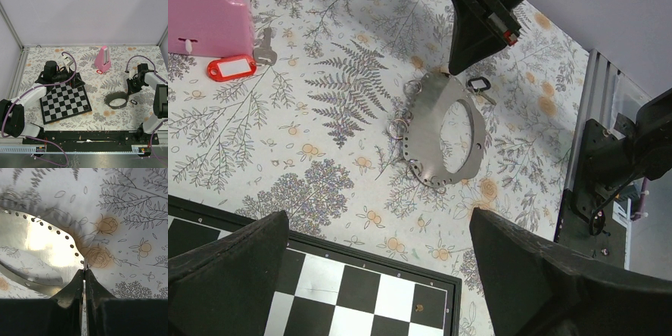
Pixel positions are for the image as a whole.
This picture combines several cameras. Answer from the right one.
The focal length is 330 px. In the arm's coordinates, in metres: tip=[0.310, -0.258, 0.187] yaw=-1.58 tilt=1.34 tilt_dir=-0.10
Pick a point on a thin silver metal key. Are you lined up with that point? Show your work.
Thin silver metal key: at (265, 47)
Spot straight below the gripper: (314, 269)
Gap right in the picture ≈ -0.076 m
Gap up in the picture ≈ 0.238 m
Picture right, in the arm's axes = (cos(yaw), sin(yaw)) = (cos(-1.58), sin(-1.58)) = (-0.009, -1.000)
Picture up, in the arm's axes = (-sin(yaw), cos(yaw)) = (1.000, -0.009)
Move = gap right × picture right + gap up × picture up = -0.076 × (-0.009, -1.000) + 0.238 × (1.000, -0.009) = (0.239, 0.074) m
Goal = tip + move = (0.310, -0.258) + (0.239, 0.074) = (0.549, -0.184) m
Distance to move = √(0.239² + 0.074²) = 0.250 m
Lined up (within 0.02 m)? 0.250 ≥ 0.02, so no
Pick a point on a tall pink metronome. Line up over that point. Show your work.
Tall pink metronome: at (186, 17)
Spot straight below the gripper: (314, 269)
Gap right in the picture ≈ -0.142 m
Gap up in the picture ≈ 0.207 m
Picture right, in the arm's axes = (cos(yaw), sin(yaw)) = (cos(-1.58), sin(-1.58)) = (-0.009, -1.000)
Picture up, in the arm's axes = (-sin(yaw), cos(yaw)) = (1.000, -0.009)
Move = gap right × picture right + gap up × picture up = -0.142 × (-0.009, -1.000) + 0.207 × (1.000, -0.009) = (0.208, 0.140) m
Goal = tip + move = (0.310, -0.258) + (0.208, 0.140) = (0.518, -0.118) m
Distance to move = √(0.208² + 0.140²) = 0.251 m
Already lined up (within 0.02 m)? 0.251 ≥ 0.02, so no
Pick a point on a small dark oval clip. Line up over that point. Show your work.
Small dark oval clip: at (477, 84)
Spot straight below the gripper: (314, 269)
Gap right in the picture ≈ 0.217 m
Gap up in the picture ≈ 0.284 m
Picture right, in the arm's axes = (cos(yaw), sin(yaw)) = (cos(-1.58), sin(-1.58)) = (-0.009, -1.000)
Picture up, in the arm's axes = (-sin(yaw), cos(yaw)) = (1.000, -0.009)
Move = gap right × picture right + gap up × picture up = 0.217 × (-0.009, -1.000) + 0.284 × (1.000, -0.009) = (0.282, -0.220) m
Goal = tip + move = (0.310, -0.258) + (0.282, -0.220) = (0.592, -0.478) m
Distance to move = √(0.282² + (-0.220)²) = 0.358 m
Already lined up (within 0.02 m)? 0.358 ≥ 0.02, so no
